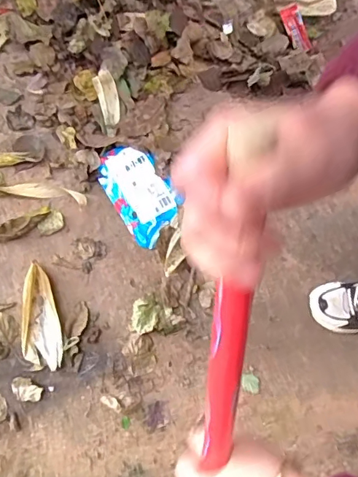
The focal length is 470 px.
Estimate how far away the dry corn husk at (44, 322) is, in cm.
91.4
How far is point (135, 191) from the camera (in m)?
0.956
